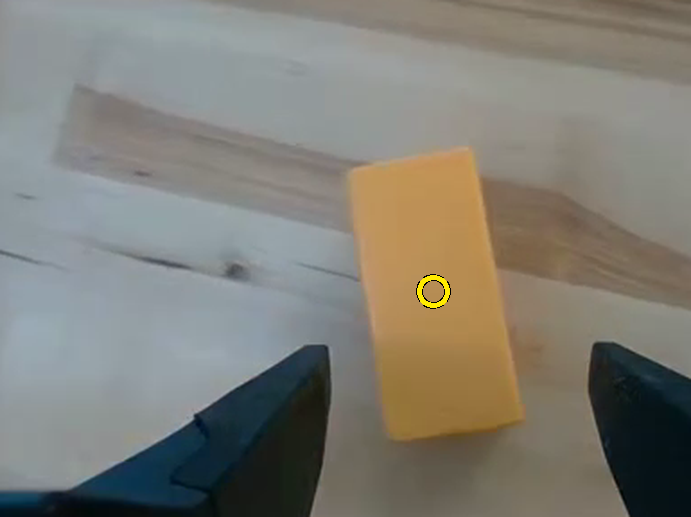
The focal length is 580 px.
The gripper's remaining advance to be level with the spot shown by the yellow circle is 2 cm.
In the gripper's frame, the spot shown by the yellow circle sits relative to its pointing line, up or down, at 1 cm up.
